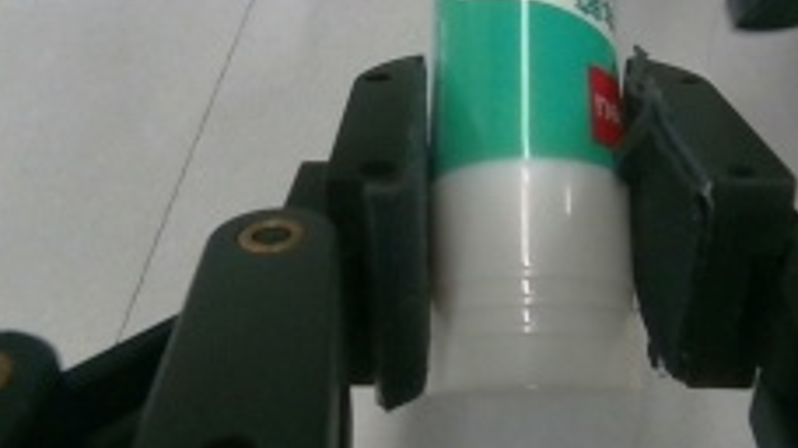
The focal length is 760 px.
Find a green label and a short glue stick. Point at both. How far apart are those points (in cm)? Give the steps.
Green label: at (526, 47), depth ≈ 8.5 cm
Short glue stick: at (530, 271), depth ≈ 7.8 cm
Difference across the image ≈ 2.4 cm
Depth difference = 8.5 - 7.8 = 0.7 cm
Total distance = √(difference across the image² + depth difference²) = √(2.4² + 0.7²) = 2.5 cm
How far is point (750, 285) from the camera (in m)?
0.075
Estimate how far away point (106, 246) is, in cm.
13.6
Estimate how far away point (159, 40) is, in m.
0.147
